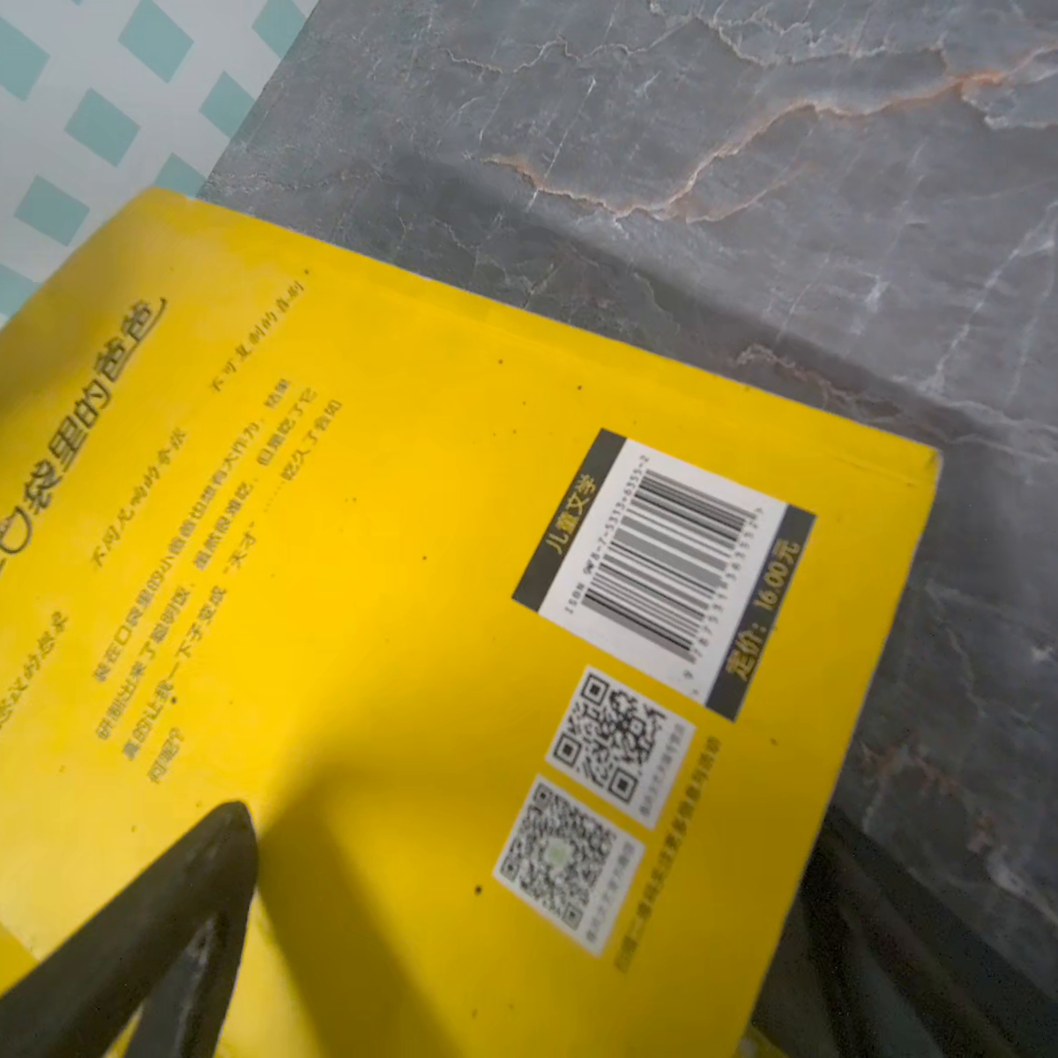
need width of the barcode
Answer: 0.8 in
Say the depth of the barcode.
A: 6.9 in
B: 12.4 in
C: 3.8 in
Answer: C
